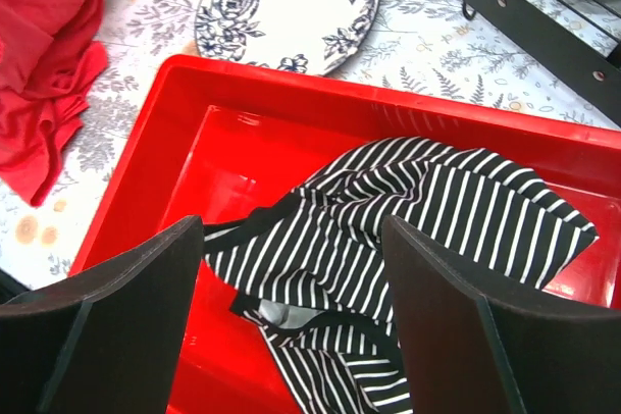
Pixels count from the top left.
[request] Measure the sideways offset of the black-and-white striped garment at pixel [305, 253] from the jaws. I need it in m.
[reply] 0.008 m right
[request] How far in front of the tool tip does the black-and-white striped garment sit along the approach axis, ignoring sideways offset? I need it in m.
[reply] 0.054 m
